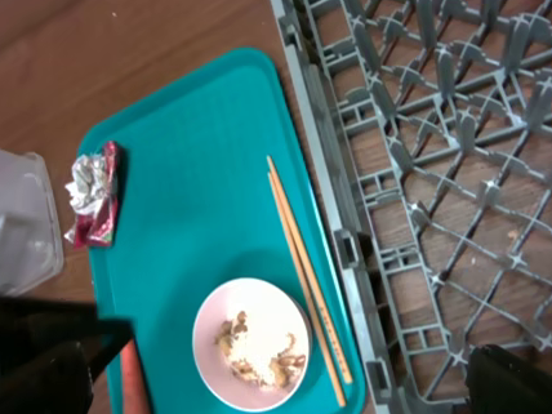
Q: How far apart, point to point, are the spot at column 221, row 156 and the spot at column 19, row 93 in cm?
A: Approx. 40.3 centimeters
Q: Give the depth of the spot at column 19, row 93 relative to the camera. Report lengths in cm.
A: Approx. 65.9 centimeters
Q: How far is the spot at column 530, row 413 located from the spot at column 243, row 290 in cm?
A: Approx. 35.9 centimeters
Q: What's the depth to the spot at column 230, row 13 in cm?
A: Approx. 50.8 centimeters
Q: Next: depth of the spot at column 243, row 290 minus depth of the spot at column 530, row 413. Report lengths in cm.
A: Approx. 34.7 centimeters
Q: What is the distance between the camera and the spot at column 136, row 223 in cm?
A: Approx. 52.0 centimeters
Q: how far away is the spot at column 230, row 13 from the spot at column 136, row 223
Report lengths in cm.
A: Approx. 28.1 centimeters
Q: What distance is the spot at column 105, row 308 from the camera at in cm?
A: Approx. 51.2 centimeters
